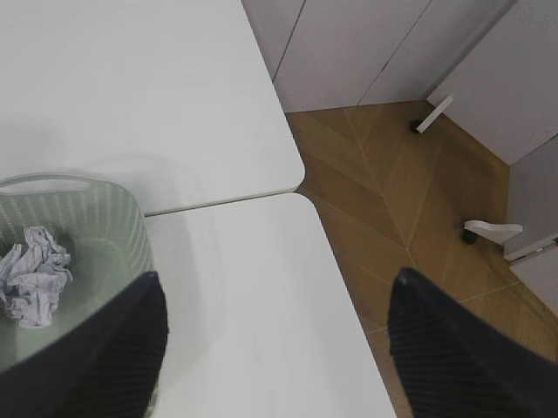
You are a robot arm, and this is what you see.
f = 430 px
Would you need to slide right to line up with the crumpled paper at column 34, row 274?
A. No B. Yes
A
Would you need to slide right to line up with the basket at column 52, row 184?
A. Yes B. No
B
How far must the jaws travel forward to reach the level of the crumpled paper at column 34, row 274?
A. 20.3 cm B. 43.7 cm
A
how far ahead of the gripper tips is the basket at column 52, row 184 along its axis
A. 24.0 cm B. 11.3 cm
A
